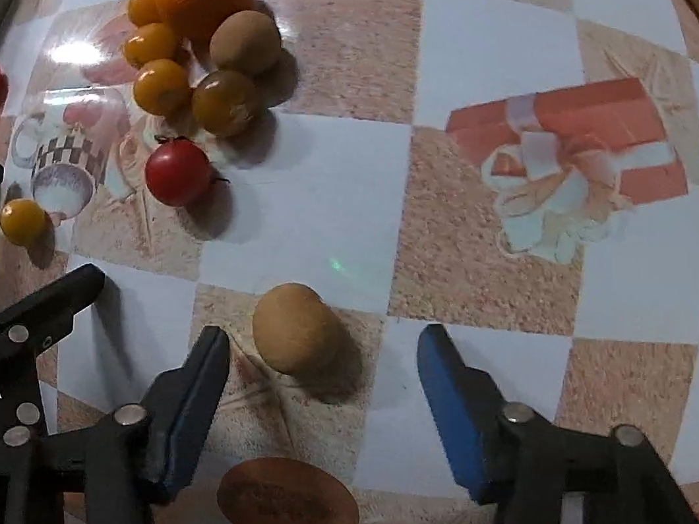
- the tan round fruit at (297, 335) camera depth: 0.11 m
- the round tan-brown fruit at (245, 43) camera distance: 0.12 m
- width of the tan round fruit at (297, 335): 0.02 m
